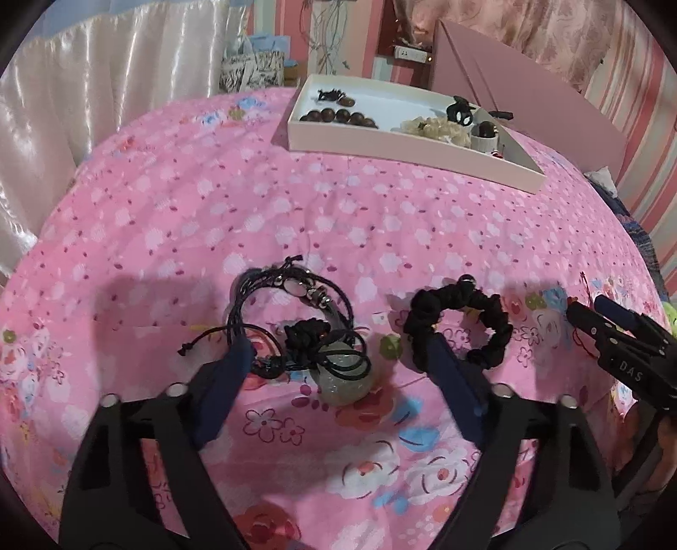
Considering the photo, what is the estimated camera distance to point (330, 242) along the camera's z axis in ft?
0.60

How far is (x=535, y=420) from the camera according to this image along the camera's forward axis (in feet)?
0.17

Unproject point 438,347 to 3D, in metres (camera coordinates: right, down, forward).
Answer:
(0.040, 0.031, 0.096)

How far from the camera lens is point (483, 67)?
2.569 feet

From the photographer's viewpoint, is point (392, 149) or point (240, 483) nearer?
point (240, 483)

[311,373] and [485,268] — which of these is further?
[485,268]

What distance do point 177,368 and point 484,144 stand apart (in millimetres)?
407

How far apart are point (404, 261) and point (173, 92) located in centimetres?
64.9

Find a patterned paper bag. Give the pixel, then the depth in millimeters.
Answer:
[251, 70], 569 millimeters

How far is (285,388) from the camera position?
0.12m

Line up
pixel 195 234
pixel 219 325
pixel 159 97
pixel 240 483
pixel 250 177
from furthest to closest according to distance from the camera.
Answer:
pixel 159 97 → pixel 250 177 → pixel 195 234 → pixel 219 325 → pixel 240 483

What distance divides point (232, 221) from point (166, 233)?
0.06 meters

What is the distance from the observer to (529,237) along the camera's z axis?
219 mm

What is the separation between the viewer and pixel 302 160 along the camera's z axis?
245 mm

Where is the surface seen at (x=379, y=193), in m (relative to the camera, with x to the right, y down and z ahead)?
(0.037, -0.068, 0.223)

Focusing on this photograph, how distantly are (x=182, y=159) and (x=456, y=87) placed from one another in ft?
3.86

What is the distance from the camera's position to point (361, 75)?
0.94 meters

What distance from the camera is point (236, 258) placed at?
166mm
